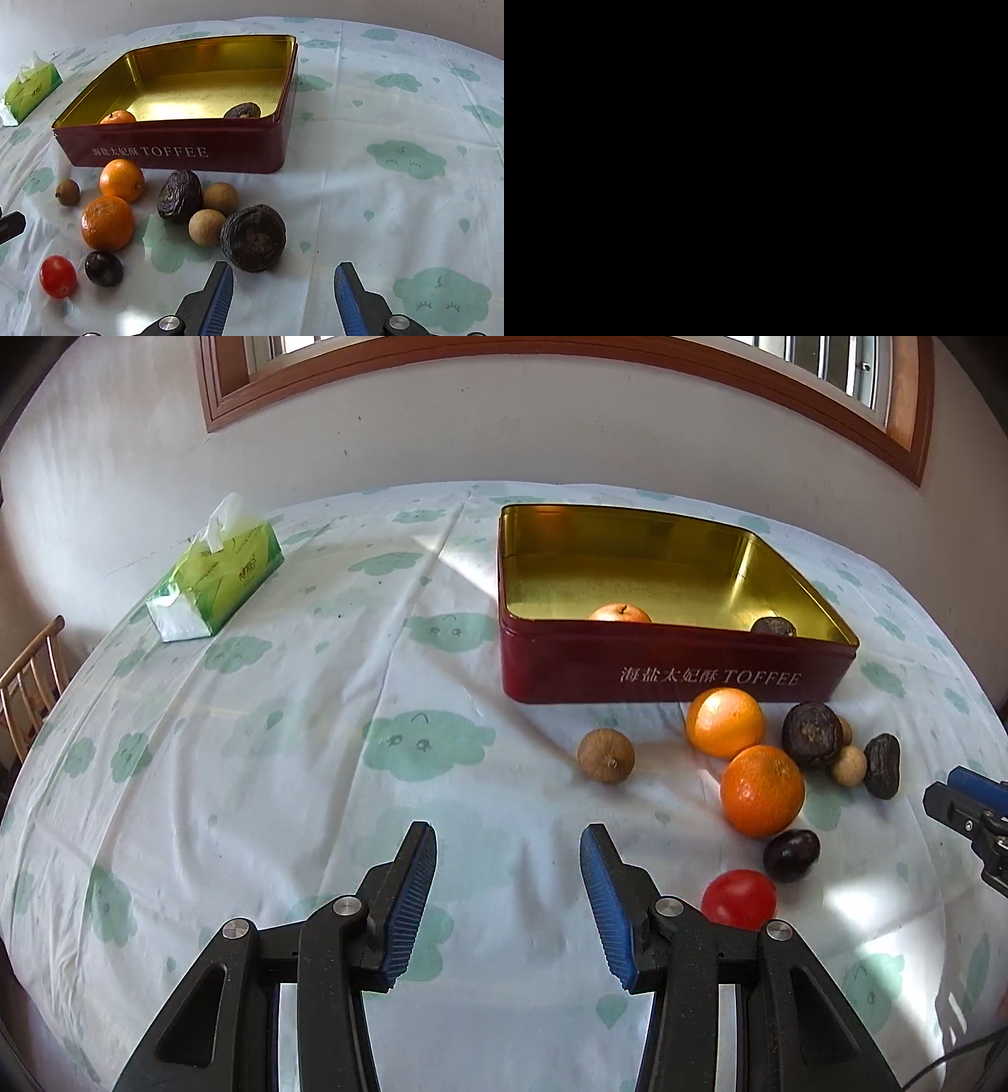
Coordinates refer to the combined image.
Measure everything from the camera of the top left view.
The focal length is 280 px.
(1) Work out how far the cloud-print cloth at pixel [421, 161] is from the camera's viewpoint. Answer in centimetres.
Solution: around 22.2 centimetres
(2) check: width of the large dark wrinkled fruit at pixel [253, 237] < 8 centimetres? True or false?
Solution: true
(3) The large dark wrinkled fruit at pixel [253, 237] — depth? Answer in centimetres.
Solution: around 15.8 centimetres
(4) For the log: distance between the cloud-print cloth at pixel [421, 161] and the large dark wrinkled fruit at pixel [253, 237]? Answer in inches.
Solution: around 6.3 inches
